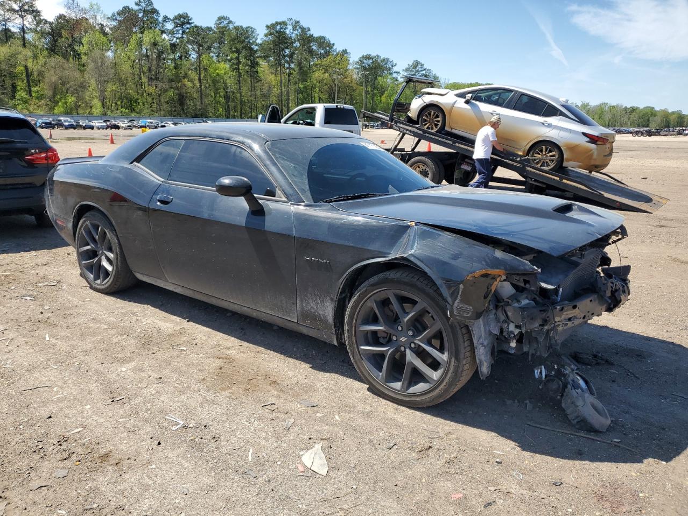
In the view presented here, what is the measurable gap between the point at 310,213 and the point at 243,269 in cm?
72

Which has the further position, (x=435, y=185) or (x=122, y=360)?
(x=435, y=185)

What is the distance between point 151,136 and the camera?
481 centimetres

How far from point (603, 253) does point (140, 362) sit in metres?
3.39

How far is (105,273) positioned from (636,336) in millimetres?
4893

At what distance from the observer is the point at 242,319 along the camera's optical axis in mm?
4652

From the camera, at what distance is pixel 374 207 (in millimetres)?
3504

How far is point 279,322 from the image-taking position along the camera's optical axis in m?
3.78

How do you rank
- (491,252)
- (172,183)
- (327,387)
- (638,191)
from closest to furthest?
(491,252) → (327,387) → (172,183) → (638,191)

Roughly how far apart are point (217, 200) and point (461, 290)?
6.83ft

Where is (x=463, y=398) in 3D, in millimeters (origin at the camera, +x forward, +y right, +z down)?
(3380, 772, 910)

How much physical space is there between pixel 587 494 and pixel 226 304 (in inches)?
107

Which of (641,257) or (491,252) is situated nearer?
(491,252)

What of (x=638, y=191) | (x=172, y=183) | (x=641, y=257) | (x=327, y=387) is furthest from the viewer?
(x=638, y=191)

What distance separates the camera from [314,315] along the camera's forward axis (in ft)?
11.6

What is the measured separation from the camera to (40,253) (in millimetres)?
6766

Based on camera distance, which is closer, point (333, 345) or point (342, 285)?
point (342, 285)

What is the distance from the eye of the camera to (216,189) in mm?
3709

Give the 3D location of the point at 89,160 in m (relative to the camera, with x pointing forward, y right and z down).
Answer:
(5.41, -2.64, -1.01)

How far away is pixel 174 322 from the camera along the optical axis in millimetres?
4554

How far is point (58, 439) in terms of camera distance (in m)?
2.85

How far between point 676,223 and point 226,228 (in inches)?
352

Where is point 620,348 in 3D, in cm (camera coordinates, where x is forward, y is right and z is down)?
(418, 222, 72)
